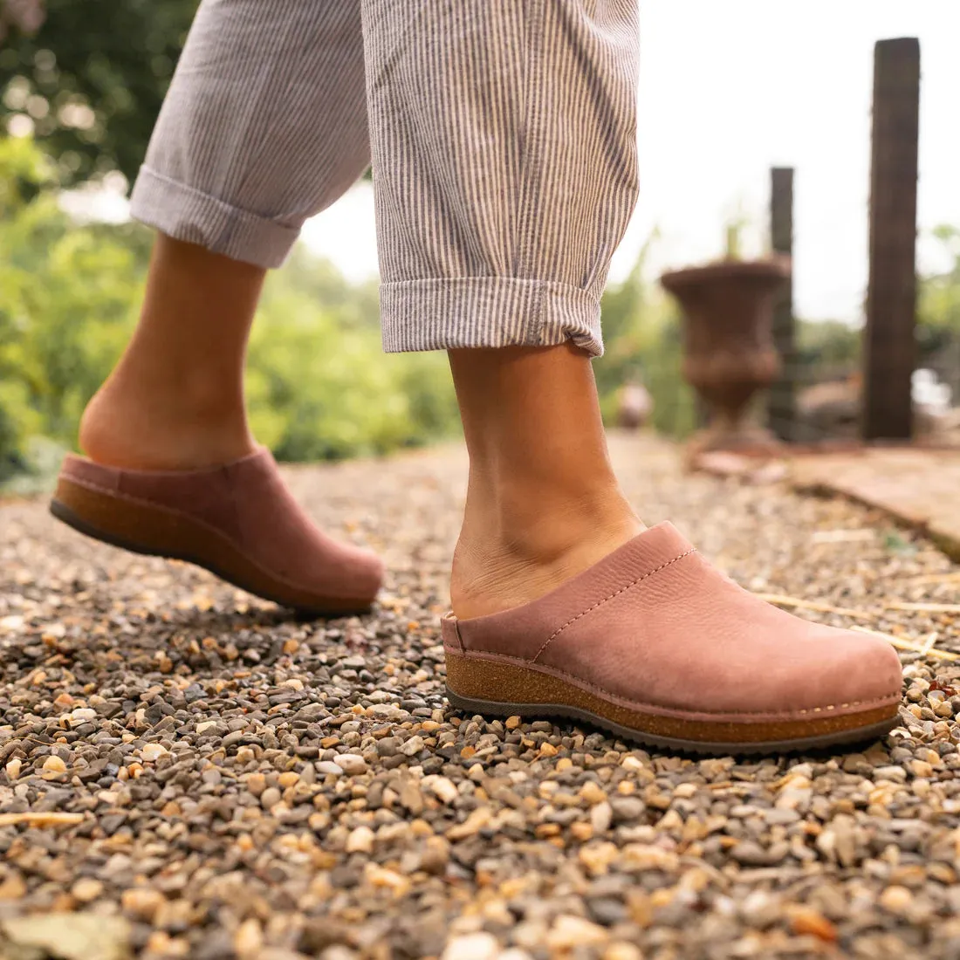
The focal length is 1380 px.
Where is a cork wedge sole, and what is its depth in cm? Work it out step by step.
Pixel: (650, 727)
Opposite edges: (447, 689), (888, 730)
Size in the image = sqrt((888 - 447)^2 + (730 - 689)^2) = 443 px
Actual size: about 25.1 cm
Distance from the camera = focal length * actual size / size in the image = 1380 * 25.1 / 443 = 78.2 cm
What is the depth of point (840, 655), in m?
0.757
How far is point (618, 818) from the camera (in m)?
0.708
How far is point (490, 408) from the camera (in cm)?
81.3
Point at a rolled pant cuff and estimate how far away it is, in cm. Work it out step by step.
Pixel: (488, 315)
Opposite edges: (380, 313), (599, 317)
Size in the image = sqrt((599 - 380)^2 + (317 - 313)^2) = 219 px
Actual size: about 12.1 cm
Distance from the camera = focal length * actual size / size in the image = 1380 * 12.1 / 219 = 76.2 cm
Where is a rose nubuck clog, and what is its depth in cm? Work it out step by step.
Pixel: (675, 658)
Opposite edges: (442, 627), (899, 684)
Size in the image = sqrt((899 - 442)^2 + (684 - 627)^2) = 461 px
Actual size: about 26.3 cm
Distance from the camera = focal length * actual size / size in the image = 1380 * 26.3 / 461 = 78.7 cm
